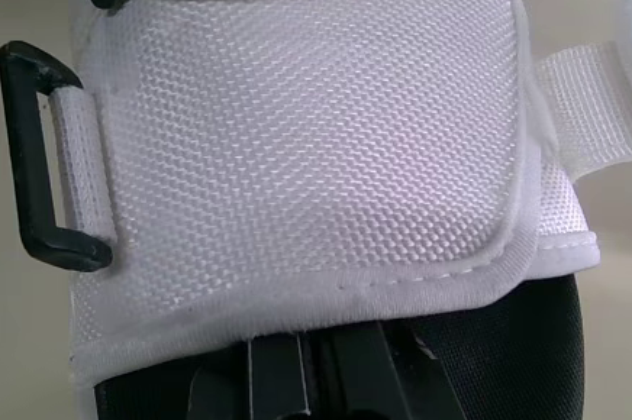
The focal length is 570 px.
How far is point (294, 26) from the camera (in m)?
0.09
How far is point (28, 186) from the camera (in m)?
0.07
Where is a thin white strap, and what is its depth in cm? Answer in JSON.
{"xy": [606, 131], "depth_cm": 10.1}
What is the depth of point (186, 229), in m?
0.08
